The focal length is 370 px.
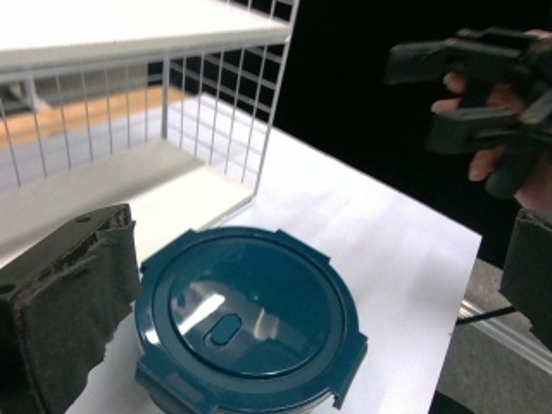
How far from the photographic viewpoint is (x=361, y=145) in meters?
1.12

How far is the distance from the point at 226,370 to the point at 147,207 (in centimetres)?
21.7

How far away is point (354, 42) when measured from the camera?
104.7 cm

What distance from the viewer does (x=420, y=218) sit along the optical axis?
19.55 inches

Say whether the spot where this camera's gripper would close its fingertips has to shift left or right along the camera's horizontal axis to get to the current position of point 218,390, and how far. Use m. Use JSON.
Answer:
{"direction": "left", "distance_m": 0.043}

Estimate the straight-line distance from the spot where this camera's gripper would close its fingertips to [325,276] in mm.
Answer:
175

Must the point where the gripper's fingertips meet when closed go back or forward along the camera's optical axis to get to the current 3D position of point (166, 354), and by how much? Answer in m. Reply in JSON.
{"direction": "forward", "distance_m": 0.095}

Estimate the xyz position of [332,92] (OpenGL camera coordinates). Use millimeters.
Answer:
(169, 346, -1122)

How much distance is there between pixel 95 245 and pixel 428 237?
1.487 feet

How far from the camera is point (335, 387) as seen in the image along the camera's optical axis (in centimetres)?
21.4

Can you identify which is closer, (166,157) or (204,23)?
(204,23)

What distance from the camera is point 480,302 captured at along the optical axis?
125.0cm

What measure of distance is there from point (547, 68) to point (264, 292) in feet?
0.76

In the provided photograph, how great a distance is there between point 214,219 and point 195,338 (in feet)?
0.61

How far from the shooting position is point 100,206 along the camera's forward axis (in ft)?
1.20

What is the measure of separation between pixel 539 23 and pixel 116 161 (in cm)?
95.6

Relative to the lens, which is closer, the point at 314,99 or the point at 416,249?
the point at 416,249

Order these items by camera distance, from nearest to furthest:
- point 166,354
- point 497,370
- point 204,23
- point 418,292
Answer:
1. point 166,354
2. point 204,23
3. point 418,292
4. point 497,370

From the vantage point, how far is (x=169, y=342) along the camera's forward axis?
8.41 inches

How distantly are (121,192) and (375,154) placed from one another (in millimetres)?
862

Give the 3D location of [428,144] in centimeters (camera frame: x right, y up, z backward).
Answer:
(8.4, 3.5, -20.4)

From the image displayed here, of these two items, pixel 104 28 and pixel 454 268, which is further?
pixel 454 268

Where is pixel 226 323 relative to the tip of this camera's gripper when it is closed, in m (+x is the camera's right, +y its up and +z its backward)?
(-0.043, -0.065, -0.118)

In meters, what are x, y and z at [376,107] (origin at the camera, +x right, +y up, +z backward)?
(0.287, 0.282, -1.056)

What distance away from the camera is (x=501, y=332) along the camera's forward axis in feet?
4.05

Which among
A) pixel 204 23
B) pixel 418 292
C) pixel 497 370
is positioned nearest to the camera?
pixel 204 23

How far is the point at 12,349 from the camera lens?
5.6 centimetres
